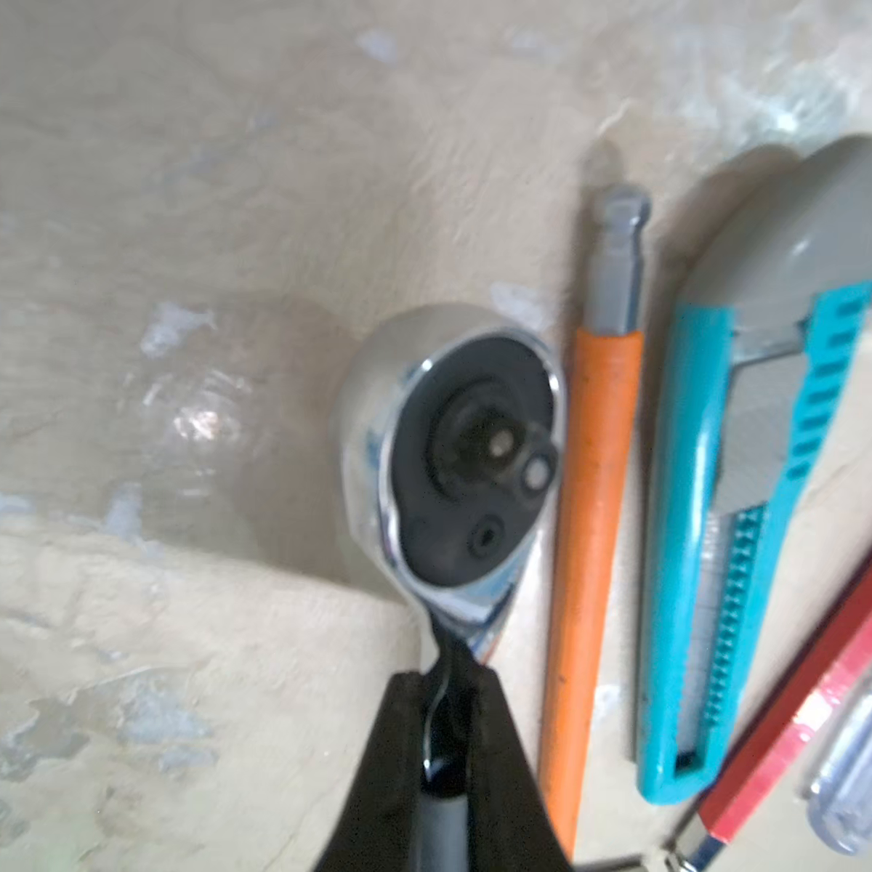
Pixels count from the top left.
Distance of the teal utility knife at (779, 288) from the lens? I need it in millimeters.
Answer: 77 mm
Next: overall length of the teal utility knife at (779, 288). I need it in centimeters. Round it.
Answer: 13 cm
